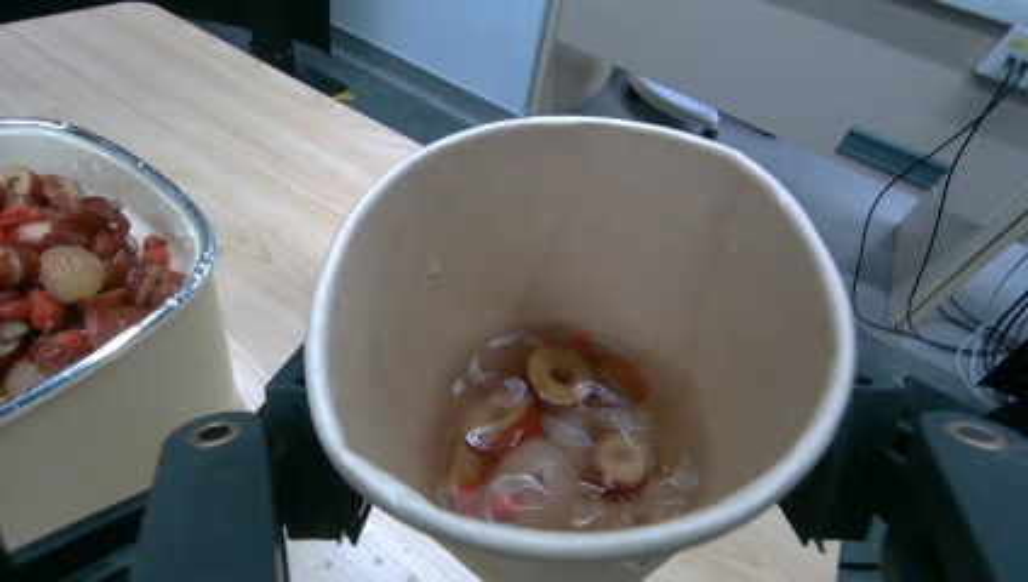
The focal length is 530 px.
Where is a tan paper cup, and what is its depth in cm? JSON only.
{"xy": [609, 224], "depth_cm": 11.2}
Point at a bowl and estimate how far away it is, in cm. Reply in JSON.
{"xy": [88, 425], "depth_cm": 15.9}
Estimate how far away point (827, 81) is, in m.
1.149
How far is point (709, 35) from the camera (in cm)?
123.5
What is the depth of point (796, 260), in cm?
7.8
